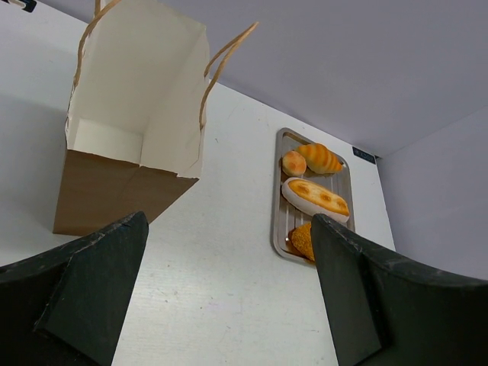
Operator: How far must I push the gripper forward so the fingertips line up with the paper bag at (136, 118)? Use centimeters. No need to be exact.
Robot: 33
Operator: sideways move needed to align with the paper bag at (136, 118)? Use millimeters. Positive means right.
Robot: -174
